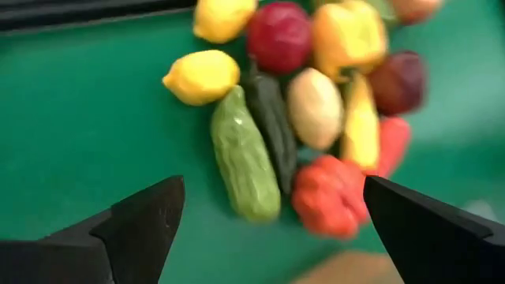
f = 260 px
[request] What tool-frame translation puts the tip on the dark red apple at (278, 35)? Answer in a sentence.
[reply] The move is 12 mm right, 70 mm up and 164 mm forward.
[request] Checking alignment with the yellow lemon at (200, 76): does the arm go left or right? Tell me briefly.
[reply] Hmm, left.
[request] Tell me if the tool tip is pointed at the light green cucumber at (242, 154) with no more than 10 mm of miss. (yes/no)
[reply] No
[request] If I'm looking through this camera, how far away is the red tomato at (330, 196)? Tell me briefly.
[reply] Approximately 238 mm.
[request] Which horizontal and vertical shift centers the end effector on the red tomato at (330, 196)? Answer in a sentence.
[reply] The offset is 60 mm right and 71 mm down.
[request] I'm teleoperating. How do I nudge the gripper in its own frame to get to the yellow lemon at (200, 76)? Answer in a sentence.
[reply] The TCP reaches the yellow lemon at (200, 76) after a tool-frame translation of 58 mm left, 34 mm up and 136 mm forward.
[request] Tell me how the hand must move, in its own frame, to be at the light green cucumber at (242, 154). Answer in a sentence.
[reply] The TCP reaches the light green cucumber at (242, 154) after a tool-frame translation of 21 mm left, 30 mm down and 112 mm forward.
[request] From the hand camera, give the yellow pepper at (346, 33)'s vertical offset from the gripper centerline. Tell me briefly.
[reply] Target offset 72 mm up.
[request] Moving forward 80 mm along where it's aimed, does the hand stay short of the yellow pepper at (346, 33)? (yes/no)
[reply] Yes
